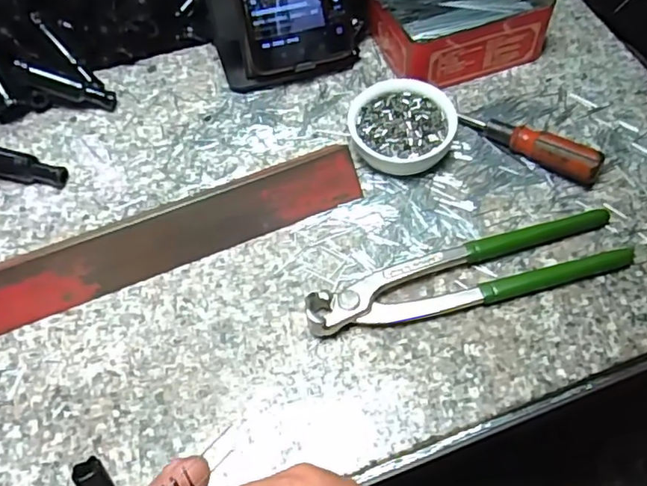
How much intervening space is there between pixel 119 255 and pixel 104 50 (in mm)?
196

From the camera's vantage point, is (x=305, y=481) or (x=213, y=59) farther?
(x=213, y=59)

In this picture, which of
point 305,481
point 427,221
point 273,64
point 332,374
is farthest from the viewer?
point 273,64

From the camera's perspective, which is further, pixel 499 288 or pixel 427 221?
pixel 427 221

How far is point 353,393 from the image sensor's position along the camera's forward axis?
1.062 ft

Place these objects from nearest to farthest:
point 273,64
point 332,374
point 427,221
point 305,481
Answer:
point 305,481
point 332,374
point 427,221
point 273,64

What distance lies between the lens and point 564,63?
455 millimetres

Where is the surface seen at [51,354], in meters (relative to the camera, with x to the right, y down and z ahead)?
(-0.157, 0.064, 0.349)

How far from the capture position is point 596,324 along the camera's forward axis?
1.102ft

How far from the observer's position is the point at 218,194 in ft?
1.209

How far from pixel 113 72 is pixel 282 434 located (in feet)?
1.045

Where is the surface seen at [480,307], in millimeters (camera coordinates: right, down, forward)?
(94, 39, 346)

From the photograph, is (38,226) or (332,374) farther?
(38,226)

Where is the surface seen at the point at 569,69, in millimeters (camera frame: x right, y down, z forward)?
(194, -137, 450)

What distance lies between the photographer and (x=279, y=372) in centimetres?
33.3

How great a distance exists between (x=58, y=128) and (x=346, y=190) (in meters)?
0.223

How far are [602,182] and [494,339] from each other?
0.474ft

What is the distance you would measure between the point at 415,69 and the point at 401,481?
2.423ft

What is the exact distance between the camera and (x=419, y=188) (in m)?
0.394

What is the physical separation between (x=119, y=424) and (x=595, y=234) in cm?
30.7

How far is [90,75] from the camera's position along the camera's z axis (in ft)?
1.491

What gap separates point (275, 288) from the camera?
0.362 m

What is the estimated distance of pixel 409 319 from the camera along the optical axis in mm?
346
